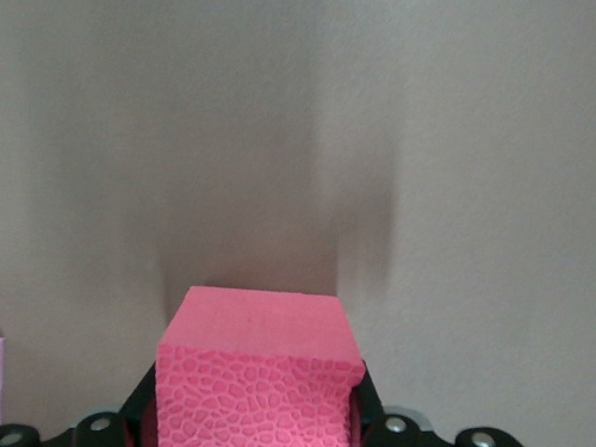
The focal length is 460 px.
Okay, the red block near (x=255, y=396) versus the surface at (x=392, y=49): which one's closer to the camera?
red block near (x=255, y=396)
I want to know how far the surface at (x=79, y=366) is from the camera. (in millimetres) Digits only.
194
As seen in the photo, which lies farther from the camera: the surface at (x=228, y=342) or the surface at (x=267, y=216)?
surface at (x=267, y=216)
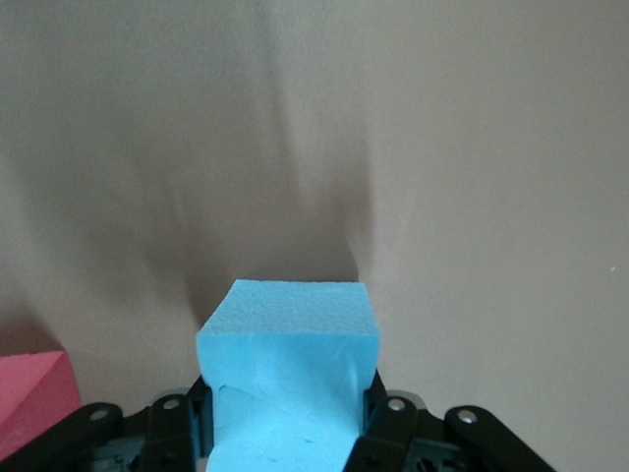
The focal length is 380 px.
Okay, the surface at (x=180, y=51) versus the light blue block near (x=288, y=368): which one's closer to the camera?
light blue block near (x=288, y=368)
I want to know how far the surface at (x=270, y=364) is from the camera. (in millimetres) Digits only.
122
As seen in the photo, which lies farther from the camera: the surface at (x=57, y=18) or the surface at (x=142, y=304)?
surface at (x=142, y=304)
